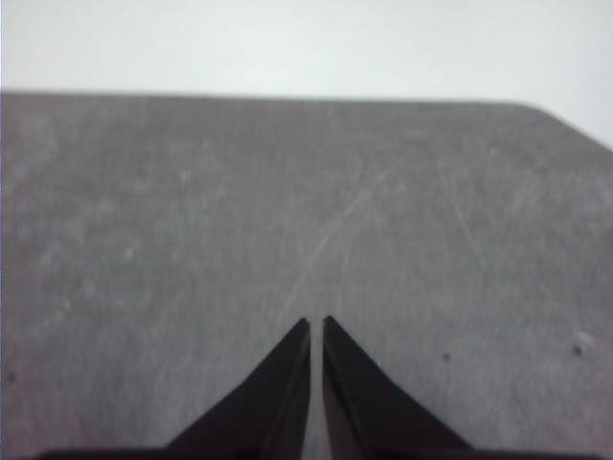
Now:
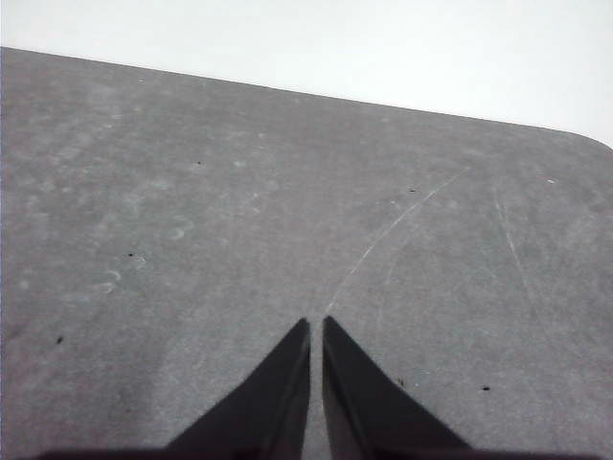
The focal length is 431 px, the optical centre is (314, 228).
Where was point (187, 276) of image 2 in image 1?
[140, 295]
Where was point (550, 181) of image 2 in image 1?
[493, 151]
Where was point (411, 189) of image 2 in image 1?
[360, 177]
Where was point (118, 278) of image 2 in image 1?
[68, 307]
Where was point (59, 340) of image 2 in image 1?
[11, 379]
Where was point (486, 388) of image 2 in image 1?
[446, 357]
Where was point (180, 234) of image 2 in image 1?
[129, 254]
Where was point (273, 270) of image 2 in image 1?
[228, 276]
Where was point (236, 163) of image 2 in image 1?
[181, 175]
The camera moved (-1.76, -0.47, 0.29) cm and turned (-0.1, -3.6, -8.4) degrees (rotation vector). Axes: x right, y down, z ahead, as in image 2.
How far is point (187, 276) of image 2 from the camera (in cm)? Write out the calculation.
Match in image 1: (140, 295)
Lens distortion: small
Without the rotation = (140, 295) rotated by (0.1, 3.6, 8.4) degrees = (163, 269)
Parallax in x = 163 − 187 = -24 px
Pixels from centre = 163 − 314 = -151 px
Depth = (focal length × move right − pixels from centre × move ahead) / parallax = (431 × (-1.76) − (-151) × 0.29) / (-24) = (-758.56 − (-43.79)) / (-24) = -714.77 / (-24) = 29.8 cm
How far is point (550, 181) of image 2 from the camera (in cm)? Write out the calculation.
Match in image 1: (493, 151)
Lens distortion: small
Without the rotation = (493, 151) rotated by (0.1, 3.6, 8.4) degrees = (535, 178)
Parallax in x = 535 − 550 = -15 px
Pixels from centre = 535 − 314 = 221 px
Depth = (focal length × move right − pixels from centre × move ahead) / parallax = (431 × (-1.76) − 221 × 0.29) / (-15) = (-758.56 − 64.09) / (-15) = -822.65 / (-15) = 54.8 cm
